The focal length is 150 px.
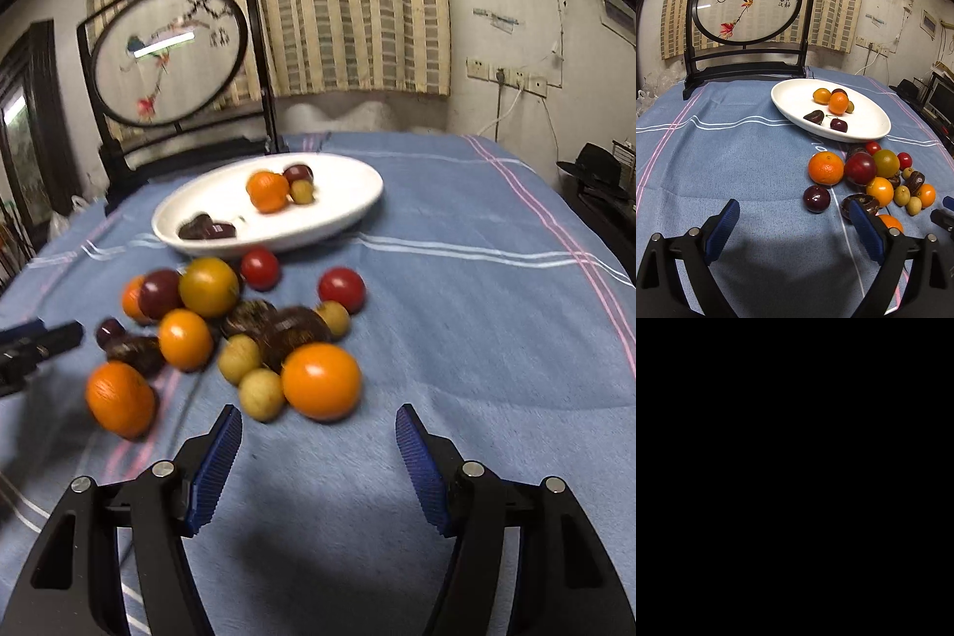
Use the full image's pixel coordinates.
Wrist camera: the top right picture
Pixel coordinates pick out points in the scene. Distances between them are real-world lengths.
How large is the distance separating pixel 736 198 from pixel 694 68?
1.434ft

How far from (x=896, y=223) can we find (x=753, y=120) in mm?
251

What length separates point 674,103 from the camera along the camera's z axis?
0.930 ft

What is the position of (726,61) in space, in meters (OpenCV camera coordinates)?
(-0.502, -0.715, 0.849)

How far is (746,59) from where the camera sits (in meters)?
0.873

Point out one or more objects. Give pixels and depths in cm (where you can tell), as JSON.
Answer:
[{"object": "glossy dark-purple plum", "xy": [817, 199], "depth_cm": 14.2}, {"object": "blue cloth", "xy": [737, 152], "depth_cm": 19.6}, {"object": "dark-framed round screen", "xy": [746, 22]}, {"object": "stained wall", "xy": [889, 29]}, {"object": "blue-clothed bench", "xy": [722, 159], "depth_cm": 18.5}, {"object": "monitor", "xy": [947, 103]}]

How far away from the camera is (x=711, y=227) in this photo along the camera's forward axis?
2.78 inches

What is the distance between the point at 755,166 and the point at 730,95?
0.234m

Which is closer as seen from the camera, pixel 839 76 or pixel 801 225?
pixel 801 225

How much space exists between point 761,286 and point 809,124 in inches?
7.79

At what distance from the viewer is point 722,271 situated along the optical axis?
0.096 meters

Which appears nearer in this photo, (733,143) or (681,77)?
(733,143)

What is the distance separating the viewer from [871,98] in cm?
43.1

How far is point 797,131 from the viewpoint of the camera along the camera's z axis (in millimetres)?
244

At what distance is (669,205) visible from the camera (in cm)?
11.9

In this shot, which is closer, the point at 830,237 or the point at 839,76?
the point at 830,237

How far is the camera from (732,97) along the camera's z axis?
0.312 m

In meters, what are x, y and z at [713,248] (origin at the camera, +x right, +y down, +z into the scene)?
(-0.044, 0.048, 0.062)
